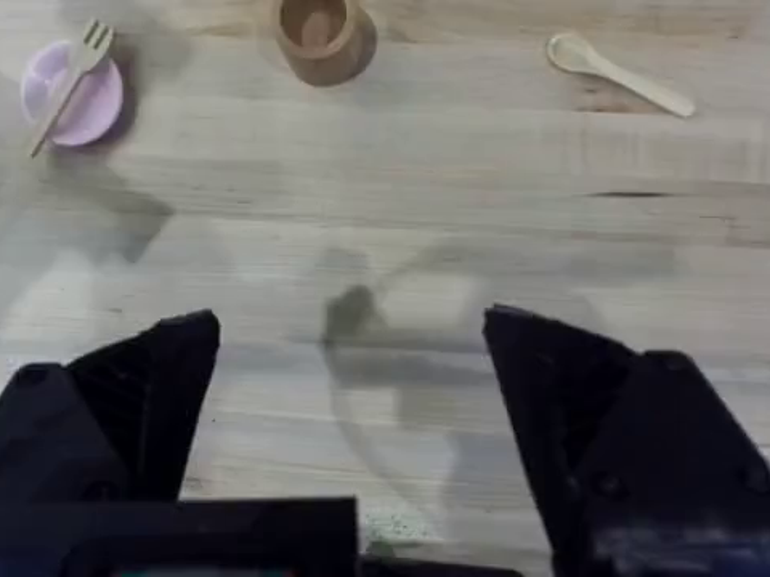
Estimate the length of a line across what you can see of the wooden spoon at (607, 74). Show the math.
Physical size ≈ 10.7 cm
Edges: (548, 40), (680, 116)
Size in pixels = √((680 - 548)² + (116 - 40)²) = 152 px
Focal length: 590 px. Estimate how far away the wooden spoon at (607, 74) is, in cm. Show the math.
Distance = focal length × physical size / size in pixels = 590 × 10.7 / 152 = 41.5 cm
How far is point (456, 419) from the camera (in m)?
0.429
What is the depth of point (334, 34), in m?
0.409
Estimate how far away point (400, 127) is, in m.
0.430
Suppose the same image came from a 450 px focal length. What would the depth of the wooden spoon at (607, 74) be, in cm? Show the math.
Distance = focal length × physical size / size in pixels = 450 × 10.7 / 152 = 31.7 cm
